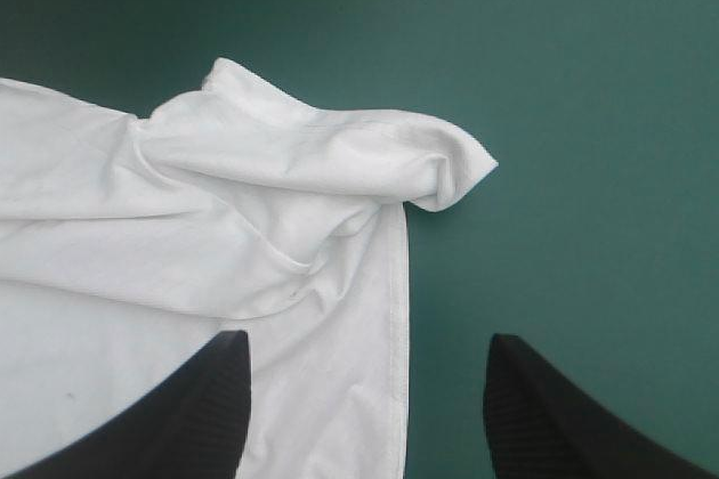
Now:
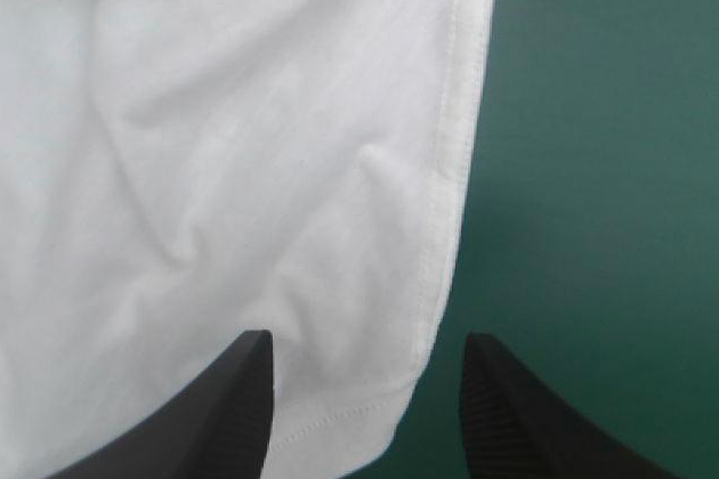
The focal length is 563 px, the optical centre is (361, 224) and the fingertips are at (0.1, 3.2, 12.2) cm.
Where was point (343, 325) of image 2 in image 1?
out of view
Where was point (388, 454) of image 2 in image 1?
out of view
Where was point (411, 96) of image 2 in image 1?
[374, 358]
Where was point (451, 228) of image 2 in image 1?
[401, 428]
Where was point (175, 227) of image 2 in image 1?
[256, 437]
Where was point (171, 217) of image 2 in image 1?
[254, 428]
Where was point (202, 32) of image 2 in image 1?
[271, 340]
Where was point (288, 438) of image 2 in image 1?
out of view
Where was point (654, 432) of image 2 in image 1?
out of view
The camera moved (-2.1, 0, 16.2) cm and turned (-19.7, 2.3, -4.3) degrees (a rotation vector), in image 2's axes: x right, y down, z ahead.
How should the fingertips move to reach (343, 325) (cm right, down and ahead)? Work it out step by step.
In image 1: out of view, so can't triangulate
Depth by eye ≈ 16.7 cm
Right of the camera = (x − centre x) × depth ÷ focal length = (343 − 361) × 16.7 ÷ 563 = -0.5 cm
Down from the camera = (y − centre y) × depth ÷ focal length = (325 − 224) × 16.7 ÷ 563 = 3.0 cm
Offset = (right, down, depth) − fingertips = (-0.5, 3.0, 16.7) − (0.1, 3.2, 12.2) = (-0.6, -0.2, 4.5) cm
If I closed now, would that point be between the fingertips? no
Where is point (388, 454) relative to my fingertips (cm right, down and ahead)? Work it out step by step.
In image 1: out of view, so can't triangulate
Depth by eye ≈ 17.8 cm
Right of the camera = (x − centre x) × depth ÷ focal length = (388 − 361) × 17.8 ÷ 563 = 0.9 cm
Down from the camera = (y − centre y) × depth ÷ focal length = (454 − 224) × 17.8 ÷ 563 = 7.3 cm
Offset = (right, down, depth) − fingertips = (0.9, 7.3, 17.8) − (0.1, 3.2, 12.2) = (0.8, 4.1, 5.6) cm
If I closed now, would that point be between the fingertips? no
